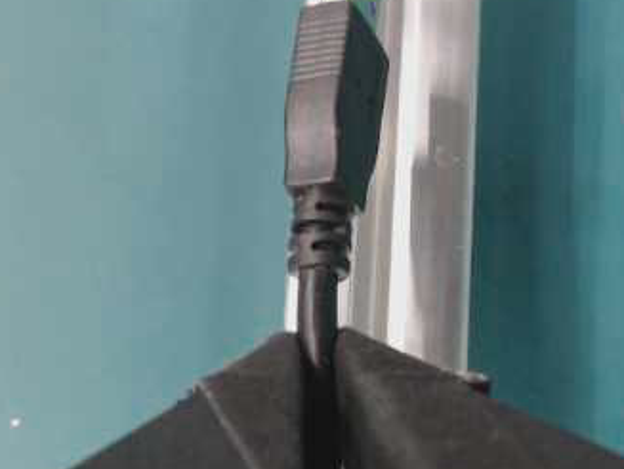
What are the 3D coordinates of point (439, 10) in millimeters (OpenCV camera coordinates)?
(21, -38, 214)

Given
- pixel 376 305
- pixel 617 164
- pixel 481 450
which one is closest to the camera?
pixel 481 450

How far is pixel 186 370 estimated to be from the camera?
22.4cm

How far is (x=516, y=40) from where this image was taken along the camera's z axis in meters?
0.244

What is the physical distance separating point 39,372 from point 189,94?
6.1 cm

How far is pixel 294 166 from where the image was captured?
0.516ft

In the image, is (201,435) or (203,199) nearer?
(201,435)

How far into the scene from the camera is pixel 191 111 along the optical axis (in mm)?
239

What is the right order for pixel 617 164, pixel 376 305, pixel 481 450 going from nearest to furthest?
pixel 481 450, pixel 376 305, pixel 617 164

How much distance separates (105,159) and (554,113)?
8.5cm

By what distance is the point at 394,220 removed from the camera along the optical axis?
208mm

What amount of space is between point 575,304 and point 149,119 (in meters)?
0.087

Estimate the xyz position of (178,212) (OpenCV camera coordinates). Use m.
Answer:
(-0.025, -0.004, 0.233)

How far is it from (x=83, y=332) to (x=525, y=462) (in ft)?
0.482

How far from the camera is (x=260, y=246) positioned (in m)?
0.231

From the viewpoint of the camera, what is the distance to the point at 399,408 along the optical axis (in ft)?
0.356

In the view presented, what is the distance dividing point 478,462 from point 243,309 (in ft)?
0.452

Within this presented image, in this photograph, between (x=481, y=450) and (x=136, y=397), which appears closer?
(x=481, y=450)

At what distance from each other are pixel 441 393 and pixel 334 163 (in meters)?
0.051

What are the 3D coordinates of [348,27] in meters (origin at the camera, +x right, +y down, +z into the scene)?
(0.005, -0.027, 0.163)

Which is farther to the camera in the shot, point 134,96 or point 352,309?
point 134,96

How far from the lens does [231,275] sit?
9.04 inches

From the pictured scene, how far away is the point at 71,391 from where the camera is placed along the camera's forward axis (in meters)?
0.223
